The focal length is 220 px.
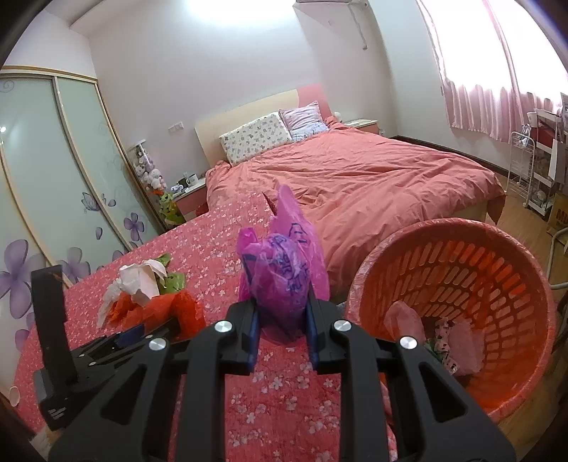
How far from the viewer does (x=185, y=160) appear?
222.2 cm

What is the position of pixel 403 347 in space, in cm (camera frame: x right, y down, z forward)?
(4.2, 4.0, 6.0)

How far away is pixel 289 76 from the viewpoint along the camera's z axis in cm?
206.4

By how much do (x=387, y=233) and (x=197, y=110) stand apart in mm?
2296

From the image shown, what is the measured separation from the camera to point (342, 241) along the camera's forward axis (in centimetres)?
66.7

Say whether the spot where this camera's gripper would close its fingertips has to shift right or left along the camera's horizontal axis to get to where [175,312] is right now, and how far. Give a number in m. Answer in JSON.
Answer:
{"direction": "left", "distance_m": 0.110}

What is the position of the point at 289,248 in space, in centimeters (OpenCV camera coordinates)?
(0.3, 0.7, 10.0)

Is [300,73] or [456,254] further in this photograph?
[300,73]

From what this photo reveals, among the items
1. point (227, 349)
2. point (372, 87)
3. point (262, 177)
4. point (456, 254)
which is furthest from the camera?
point (372, 87)

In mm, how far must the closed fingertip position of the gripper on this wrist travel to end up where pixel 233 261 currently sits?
217

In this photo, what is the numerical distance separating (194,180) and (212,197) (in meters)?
0.780

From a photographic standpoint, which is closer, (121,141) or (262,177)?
(262,177)

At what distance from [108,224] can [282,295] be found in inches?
78.40

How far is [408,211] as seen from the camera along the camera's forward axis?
661 millimetres

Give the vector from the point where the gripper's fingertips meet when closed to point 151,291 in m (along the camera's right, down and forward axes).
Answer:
(-0.189, 0.048, 0.135)

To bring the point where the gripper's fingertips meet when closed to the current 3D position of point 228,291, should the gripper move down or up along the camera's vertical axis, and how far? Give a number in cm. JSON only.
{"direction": "down", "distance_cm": 4.2}

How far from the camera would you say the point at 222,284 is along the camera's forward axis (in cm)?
29.4

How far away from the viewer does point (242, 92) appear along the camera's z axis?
2.039 m

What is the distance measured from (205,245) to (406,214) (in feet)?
2.061

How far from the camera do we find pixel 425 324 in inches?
13.56

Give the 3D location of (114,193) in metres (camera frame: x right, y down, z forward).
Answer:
(-1.593, -0.365, 1.590)

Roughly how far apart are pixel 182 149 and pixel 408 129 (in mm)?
2951

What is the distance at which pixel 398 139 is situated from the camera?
8.895ft

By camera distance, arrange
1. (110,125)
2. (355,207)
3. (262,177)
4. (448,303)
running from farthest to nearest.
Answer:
(110,125) → (262,177) → (355,207) → (448,303)

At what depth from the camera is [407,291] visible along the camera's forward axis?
12.65 inches

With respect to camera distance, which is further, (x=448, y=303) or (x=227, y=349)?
(x=448, y=303)

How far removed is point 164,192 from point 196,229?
2059mm
